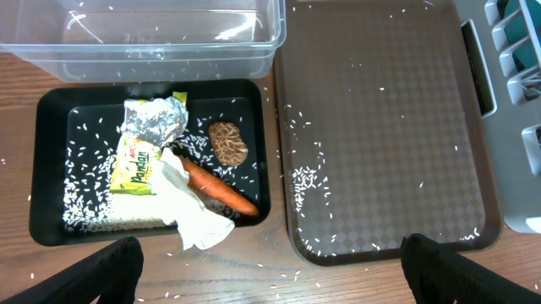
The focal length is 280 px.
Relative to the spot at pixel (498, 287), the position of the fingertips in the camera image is higher.
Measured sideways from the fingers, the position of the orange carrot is 2.5in to the left.
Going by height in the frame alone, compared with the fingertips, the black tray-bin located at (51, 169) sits higher.
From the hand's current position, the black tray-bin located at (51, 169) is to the left.
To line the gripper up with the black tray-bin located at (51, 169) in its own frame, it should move 10.7in to the left and 3.7in down.
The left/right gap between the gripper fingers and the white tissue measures 3.5in to the left.
